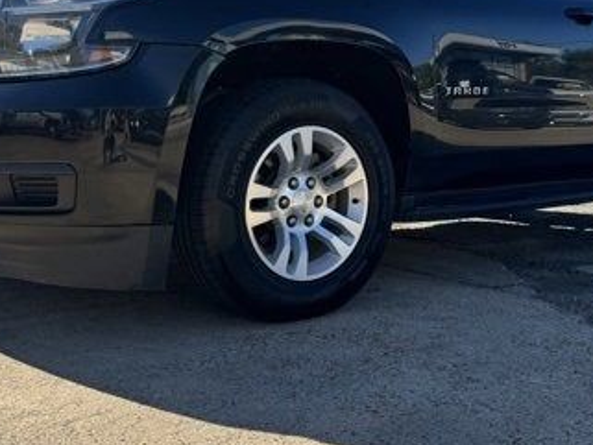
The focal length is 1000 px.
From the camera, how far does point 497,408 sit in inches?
119

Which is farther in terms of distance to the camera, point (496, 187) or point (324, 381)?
point (496, 187)

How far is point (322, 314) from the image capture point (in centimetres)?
394

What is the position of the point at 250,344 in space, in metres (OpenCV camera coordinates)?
(-0.16, 0.43, 3.59)

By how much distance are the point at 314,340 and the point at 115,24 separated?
4.29 ft

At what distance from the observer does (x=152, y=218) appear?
3.45m

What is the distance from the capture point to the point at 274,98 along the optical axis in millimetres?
3682

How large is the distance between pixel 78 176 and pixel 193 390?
31.5 inches

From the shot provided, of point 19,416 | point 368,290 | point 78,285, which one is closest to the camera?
point 19,416

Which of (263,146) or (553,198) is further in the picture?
(553,198)

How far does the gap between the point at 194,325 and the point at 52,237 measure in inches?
27.8

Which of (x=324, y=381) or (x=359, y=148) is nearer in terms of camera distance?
(x=324, y=381)

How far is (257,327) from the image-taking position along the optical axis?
3782mm

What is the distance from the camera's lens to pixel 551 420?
9.62 ft

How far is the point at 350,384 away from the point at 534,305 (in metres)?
1.40

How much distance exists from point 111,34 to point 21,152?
1.59ft

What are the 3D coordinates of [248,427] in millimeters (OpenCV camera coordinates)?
(-132, 577, 2888)

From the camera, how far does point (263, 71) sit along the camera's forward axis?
383cm

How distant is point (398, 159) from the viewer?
4.29 m

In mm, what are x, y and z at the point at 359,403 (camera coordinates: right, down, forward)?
(192, 545, 3052)

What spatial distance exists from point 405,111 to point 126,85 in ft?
4.25

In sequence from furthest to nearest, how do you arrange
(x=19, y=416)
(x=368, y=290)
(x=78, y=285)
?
(x=368, y=290), (x=78, y=285), (x=19, y=416)

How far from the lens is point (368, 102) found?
422 cm
